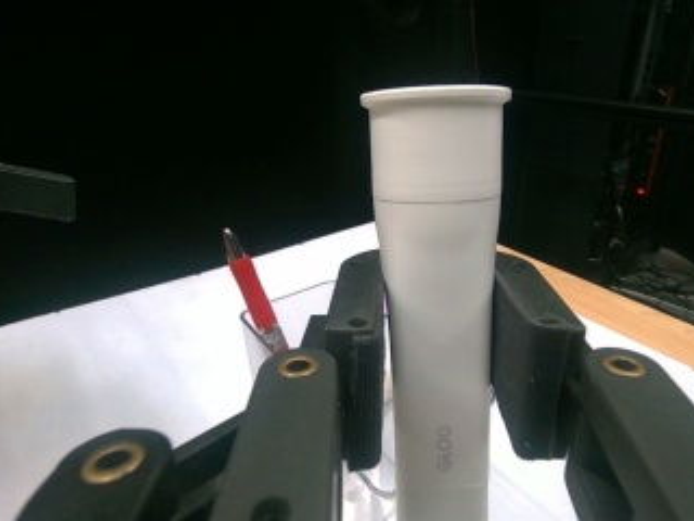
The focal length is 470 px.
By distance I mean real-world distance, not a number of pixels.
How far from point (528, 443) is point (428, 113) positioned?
0.174 ft

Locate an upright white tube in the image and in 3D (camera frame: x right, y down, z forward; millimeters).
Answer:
(439, 285), at (15, 4, 77)

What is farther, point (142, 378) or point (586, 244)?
point (586, 244)

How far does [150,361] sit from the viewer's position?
1.285ft

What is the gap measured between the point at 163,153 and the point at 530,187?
44.76 inches

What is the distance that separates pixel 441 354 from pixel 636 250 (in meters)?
2.196

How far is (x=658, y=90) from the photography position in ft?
5.712

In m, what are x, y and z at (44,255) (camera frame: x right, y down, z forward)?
(-0.573, -0.010, 0.939)

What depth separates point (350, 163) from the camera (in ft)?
4.335

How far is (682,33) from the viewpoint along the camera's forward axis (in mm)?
1650

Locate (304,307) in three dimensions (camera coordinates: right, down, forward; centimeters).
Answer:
(-2.4, 2.7, 27.7)

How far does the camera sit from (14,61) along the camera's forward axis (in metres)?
0.853

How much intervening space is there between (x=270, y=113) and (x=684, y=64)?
1590mm

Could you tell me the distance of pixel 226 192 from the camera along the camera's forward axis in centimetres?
111.9

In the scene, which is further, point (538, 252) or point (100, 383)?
point (538, 252)

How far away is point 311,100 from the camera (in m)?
1.200

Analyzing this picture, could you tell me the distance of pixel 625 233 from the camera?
71.86 inches

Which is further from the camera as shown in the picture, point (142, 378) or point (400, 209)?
point (142, 378)
